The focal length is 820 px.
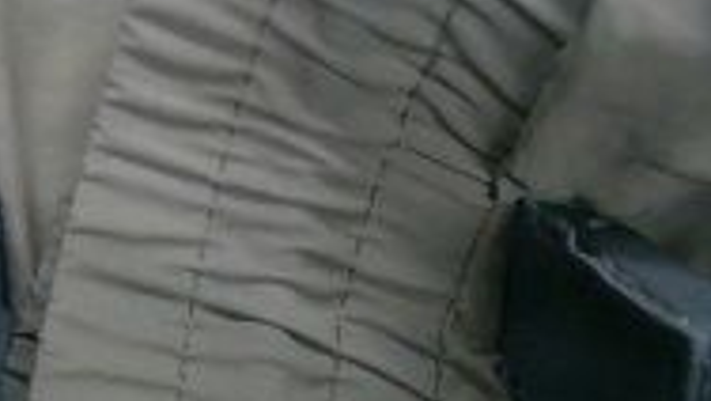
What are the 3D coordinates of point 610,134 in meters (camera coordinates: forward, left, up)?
(0.099, -0.028, 0.007)

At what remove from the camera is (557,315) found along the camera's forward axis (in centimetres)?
9.4

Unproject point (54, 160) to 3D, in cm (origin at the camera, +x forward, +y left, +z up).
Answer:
(9.9, 3.8, 0.5)

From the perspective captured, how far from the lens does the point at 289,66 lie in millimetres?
95

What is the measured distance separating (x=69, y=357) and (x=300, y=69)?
0.142ft

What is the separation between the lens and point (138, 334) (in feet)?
0.31

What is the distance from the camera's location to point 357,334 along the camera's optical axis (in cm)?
9.9

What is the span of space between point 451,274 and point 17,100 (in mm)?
58

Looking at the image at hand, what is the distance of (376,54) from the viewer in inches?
3.73

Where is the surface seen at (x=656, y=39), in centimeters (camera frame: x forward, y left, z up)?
(9.4, -3.1, 1.7)

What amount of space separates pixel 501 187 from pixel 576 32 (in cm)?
1.9

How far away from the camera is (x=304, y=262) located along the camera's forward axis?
9.8 cm

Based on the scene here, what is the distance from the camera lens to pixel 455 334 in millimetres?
102

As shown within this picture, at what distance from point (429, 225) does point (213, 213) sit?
2.5 centimetres

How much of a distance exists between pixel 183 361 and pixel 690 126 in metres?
0.06

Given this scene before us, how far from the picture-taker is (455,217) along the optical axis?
0.330 ft

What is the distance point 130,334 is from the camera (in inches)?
3.71

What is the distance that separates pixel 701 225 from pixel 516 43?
0.03 meters
